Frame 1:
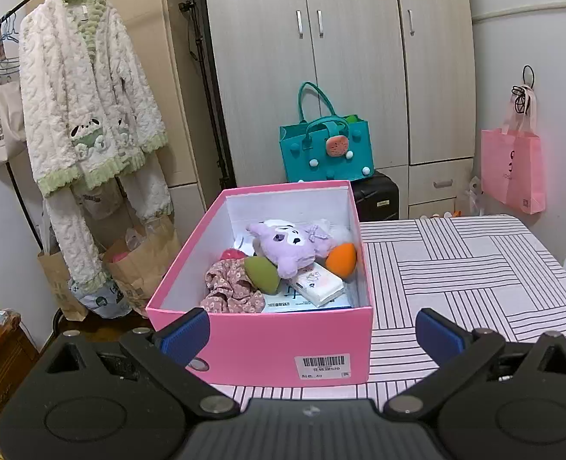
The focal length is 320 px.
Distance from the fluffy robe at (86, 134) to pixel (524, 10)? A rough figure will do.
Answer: 146 centimeters
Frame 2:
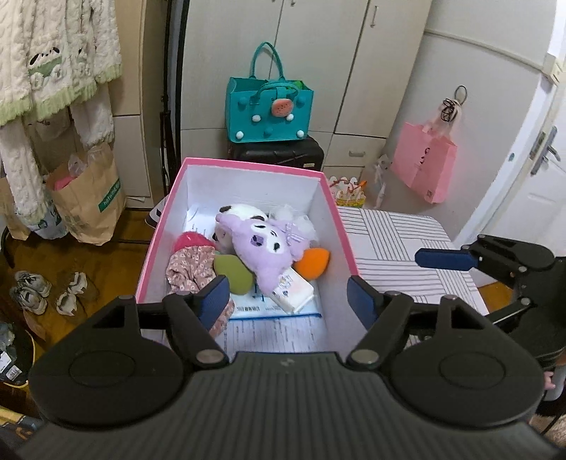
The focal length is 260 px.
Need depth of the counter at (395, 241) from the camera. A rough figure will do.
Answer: 48 centimeters
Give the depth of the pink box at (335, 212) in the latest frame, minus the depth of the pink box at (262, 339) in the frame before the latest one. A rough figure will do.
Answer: 6 centimeters
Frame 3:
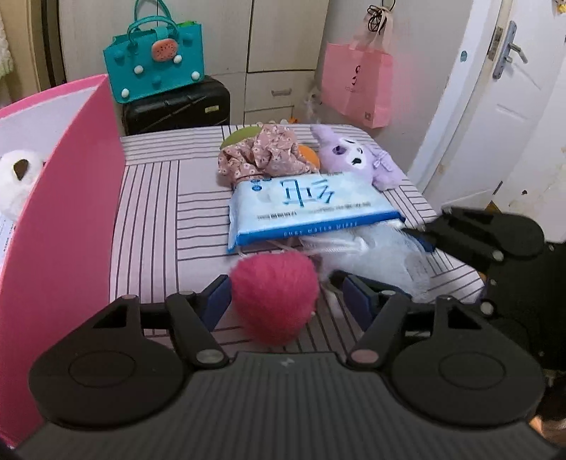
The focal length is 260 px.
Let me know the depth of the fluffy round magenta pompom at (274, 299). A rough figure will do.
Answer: 13 centimeters
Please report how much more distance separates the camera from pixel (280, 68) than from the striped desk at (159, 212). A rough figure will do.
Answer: 78 centimeters
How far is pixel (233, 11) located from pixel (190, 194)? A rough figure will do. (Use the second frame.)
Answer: 75 centimeters
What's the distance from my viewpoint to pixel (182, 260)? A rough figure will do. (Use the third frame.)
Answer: 19 centimeters
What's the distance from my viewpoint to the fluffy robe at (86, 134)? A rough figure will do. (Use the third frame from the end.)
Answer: 78 centimeters
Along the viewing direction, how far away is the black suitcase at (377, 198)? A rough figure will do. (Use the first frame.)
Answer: 105 centimeters
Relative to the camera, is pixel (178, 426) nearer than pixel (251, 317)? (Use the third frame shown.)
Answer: yes
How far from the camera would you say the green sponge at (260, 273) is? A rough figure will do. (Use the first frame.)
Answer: 40 centimeters
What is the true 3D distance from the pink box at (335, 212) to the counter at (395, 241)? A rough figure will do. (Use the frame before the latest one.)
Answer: 22 centimeters
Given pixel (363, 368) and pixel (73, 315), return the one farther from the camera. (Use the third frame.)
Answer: pixel (73, 315)
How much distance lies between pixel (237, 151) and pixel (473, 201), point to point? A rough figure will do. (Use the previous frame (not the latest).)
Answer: 90 centimeters
